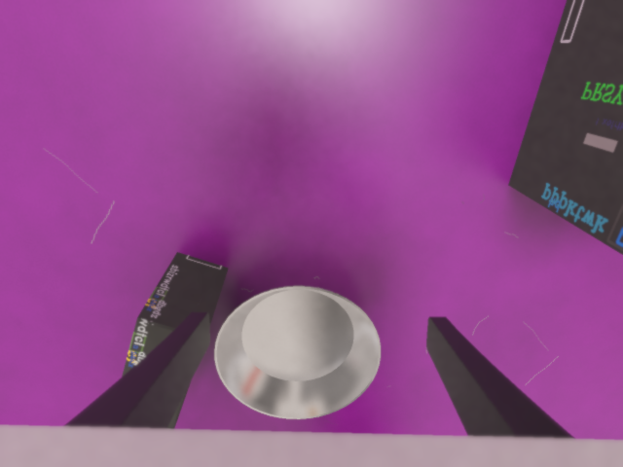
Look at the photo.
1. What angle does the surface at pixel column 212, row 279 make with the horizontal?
about 90 degrees
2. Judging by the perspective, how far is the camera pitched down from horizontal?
about 66 degrees
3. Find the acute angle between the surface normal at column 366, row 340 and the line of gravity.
about 56 degrees
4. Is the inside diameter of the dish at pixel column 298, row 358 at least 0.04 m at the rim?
yes
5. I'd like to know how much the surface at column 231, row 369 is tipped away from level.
about 57 degrees
